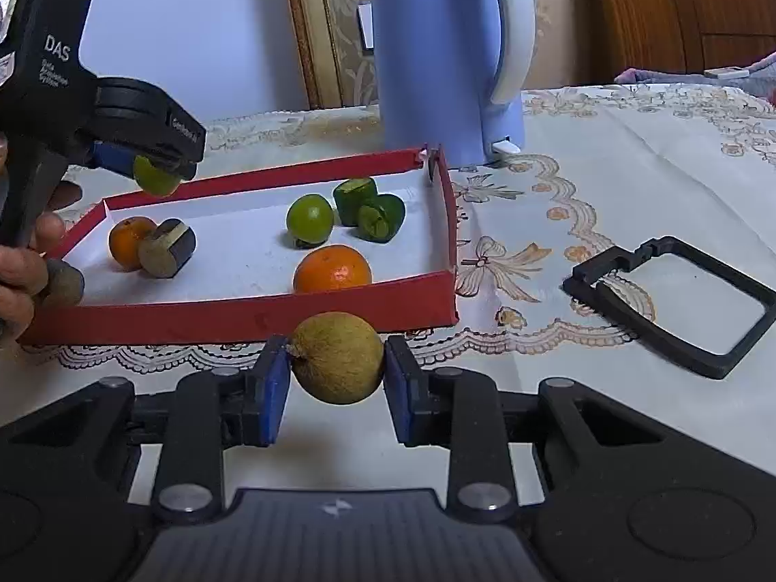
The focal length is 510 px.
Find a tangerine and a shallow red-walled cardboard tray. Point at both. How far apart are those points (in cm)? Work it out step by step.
Tangerine: at (332, 268), depth ≈ 28.4 cm
Shallow red-walled cardboard tray: at (415, 302), depth ≈ 26.1 cm
Difference in the image plane ≈ 4.6 cm
Depth difference = 28.4 − 26.1 = 2.3 cm
Straight-line distance = √(difference in the image plane² + depth difference²) = √(4.6² + 2.3²) = 5.1 cm
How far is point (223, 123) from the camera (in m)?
0.78
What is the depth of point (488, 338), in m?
0.25
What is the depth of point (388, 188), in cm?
42.9
